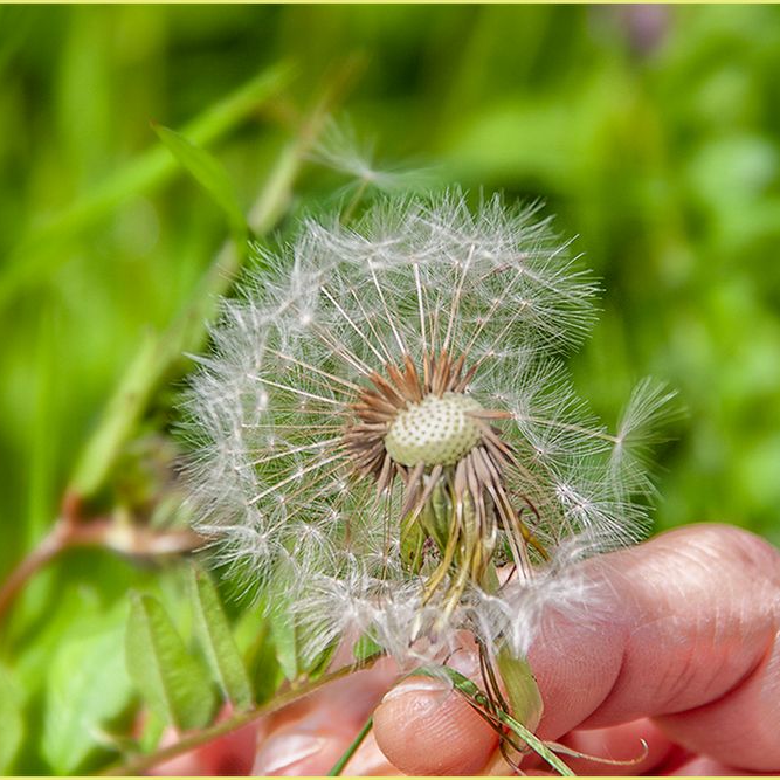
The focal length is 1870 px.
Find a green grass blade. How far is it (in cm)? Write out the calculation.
Position in the image: (184, 325)
Opposite edges: (75, 490), (324, 111)
Span in the image = sqrt((324 - 75)**2 + (490 - 111)**2) = 453 px
Physical span ~ 4.9 cm
Distance = focal length * physical span / span in the image = 1870 * 4.9 / 453 = 20.2 cm
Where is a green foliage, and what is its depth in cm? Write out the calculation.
Position in the image: (166, 668)
Opposite edges: (131, 599), (197, 727)
Span in the image = sqrt((197 - 131)**2 + (727 - 599)**2) = 144 px
Physical span ~ 1.4 cm
Distance = focal length * physical span / span in the image = 1870 * 1.4 / 144 = 18.2 cm
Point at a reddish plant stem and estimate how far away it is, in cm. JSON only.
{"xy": [85, 538], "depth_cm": 21.1}
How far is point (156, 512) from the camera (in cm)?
20.6
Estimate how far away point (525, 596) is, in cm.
16.0
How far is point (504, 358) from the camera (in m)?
0.174
